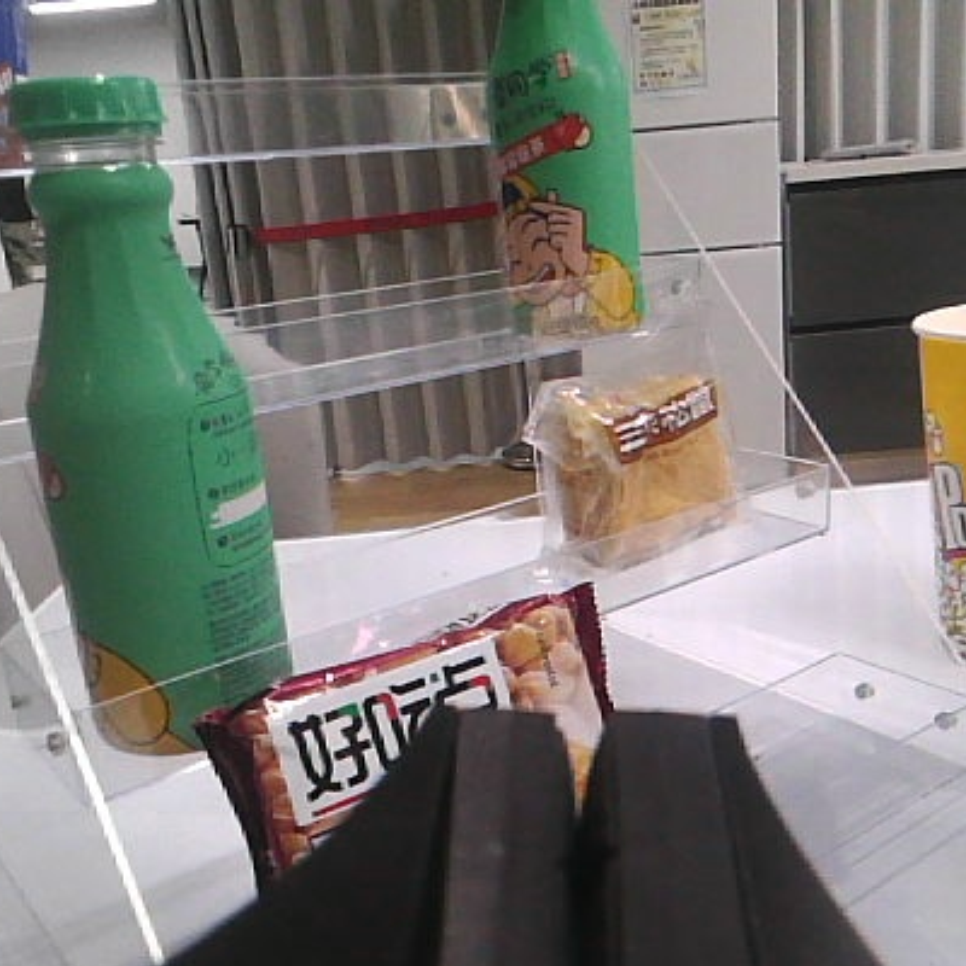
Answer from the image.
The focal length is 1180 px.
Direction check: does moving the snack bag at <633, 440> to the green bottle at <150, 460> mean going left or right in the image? Left.
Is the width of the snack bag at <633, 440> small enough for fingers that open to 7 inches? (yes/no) Yes.
